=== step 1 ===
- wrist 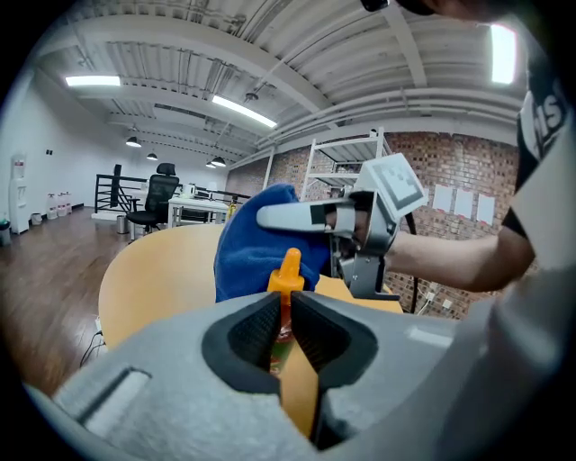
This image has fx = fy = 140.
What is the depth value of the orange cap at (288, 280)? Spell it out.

Eleven centimetres

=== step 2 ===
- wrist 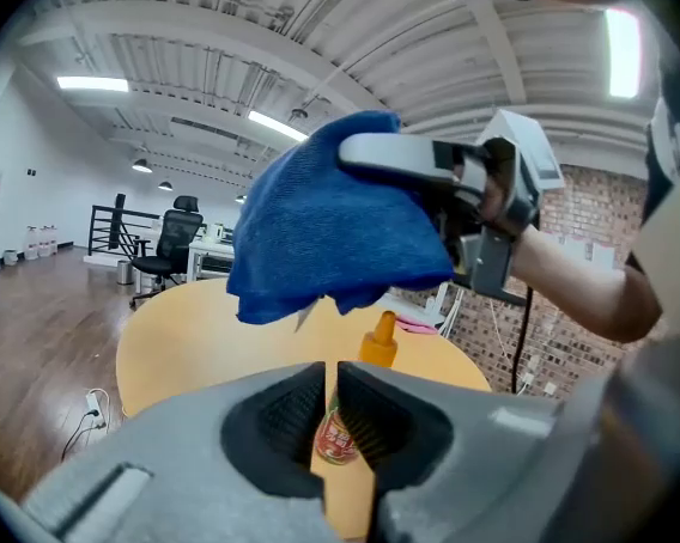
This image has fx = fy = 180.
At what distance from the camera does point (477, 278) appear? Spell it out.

Thirteen centimetres

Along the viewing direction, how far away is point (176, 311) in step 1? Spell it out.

Eighteen centimetres

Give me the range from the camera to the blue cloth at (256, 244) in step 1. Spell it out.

Fifteen centimetres

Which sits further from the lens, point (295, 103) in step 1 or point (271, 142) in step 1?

Point (271, 142) in step 1

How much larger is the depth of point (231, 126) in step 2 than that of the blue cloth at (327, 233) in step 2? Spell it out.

Two hundred seventeen centimetres

